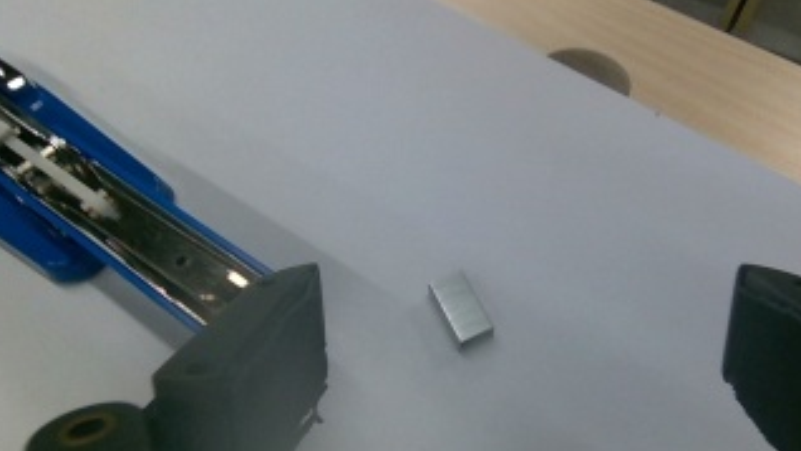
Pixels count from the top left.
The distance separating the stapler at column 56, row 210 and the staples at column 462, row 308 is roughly 5in.
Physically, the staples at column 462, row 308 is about 1in in length.
